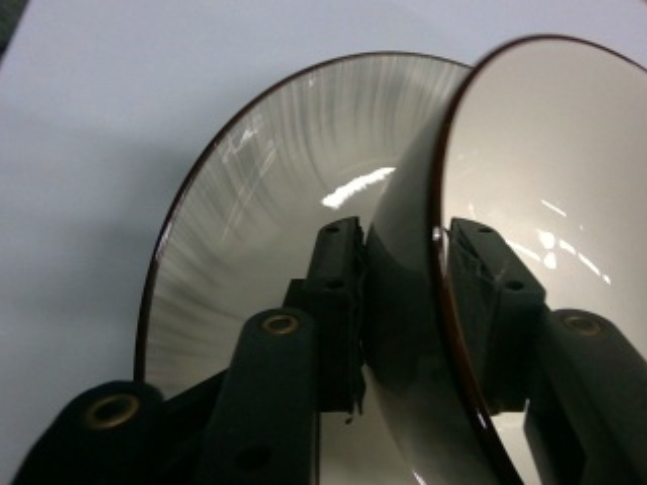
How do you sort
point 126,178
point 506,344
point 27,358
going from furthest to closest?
point 126,178
point 27,358
point 506,344

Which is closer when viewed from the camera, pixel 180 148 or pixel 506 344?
pixel 506 344

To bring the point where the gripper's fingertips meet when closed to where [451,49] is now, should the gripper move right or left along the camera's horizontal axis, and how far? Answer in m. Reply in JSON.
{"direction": "right", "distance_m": 0.038}

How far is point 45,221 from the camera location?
110 mm

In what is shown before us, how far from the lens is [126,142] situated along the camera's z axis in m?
0.124

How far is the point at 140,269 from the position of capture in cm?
11.4

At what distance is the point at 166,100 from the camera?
133mm

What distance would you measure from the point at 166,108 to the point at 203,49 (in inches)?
1.05

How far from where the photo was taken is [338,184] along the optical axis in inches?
5.29

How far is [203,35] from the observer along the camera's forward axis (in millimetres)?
146

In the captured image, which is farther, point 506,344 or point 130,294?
point 130,294

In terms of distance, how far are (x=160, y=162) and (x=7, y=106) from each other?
0.037 metres

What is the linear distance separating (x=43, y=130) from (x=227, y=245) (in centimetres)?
5.6

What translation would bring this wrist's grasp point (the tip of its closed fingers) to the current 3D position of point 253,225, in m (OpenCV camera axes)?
(-0.038, -0.012, 0.003)

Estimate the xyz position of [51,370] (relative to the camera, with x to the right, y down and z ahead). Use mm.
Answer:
(-59, 28, 100)

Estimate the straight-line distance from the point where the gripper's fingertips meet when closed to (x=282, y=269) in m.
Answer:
0.032

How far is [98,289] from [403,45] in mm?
148

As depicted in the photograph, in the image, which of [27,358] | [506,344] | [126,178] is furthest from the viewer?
[126,178]

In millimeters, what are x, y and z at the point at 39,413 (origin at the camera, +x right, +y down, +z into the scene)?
(-59, 36, 97)

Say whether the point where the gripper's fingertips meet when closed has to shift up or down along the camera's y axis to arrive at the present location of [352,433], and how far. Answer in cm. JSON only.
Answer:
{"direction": "down", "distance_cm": 3.6}

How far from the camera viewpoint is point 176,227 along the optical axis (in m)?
0.094

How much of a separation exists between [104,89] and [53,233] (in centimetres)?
4.4

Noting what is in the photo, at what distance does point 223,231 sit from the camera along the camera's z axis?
107 millimetres

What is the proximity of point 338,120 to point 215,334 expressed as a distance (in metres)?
0.070

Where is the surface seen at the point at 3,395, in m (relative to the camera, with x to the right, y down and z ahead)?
(-0.065, 0.031, 0.096)

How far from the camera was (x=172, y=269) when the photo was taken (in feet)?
0.306

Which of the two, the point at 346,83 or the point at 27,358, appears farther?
the point at 346,83
